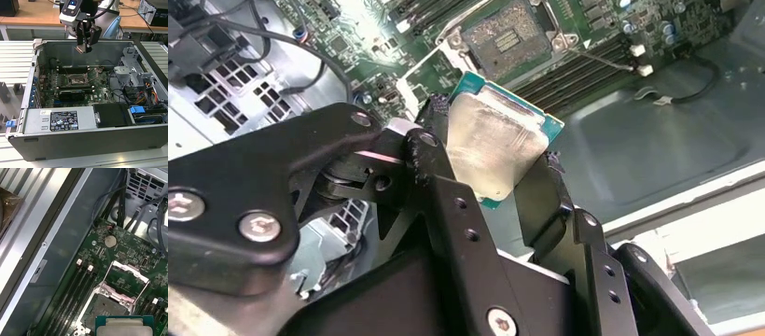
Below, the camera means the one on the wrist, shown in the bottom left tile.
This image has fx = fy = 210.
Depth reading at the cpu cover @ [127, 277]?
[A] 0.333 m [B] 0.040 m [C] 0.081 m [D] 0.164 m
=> A
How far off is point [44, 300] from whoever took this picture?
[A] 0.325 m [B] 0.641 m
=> A
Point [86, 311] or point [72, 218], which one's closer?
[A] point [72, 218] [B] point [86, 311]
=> A
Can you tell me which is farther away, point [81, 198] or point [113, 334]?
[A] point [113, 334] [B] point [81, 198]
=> B
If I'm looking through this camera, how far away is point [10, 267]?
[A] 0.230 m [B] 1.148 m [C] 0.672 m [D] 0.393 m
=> D
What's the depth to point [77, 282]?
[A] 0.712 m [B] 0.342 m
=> B
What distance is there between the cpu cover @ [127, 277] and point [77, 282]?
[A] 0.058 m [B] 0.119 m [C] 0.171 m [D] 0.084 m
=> D
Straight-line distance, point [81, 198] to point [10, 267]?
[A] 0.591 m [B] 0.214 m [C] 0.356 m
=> B
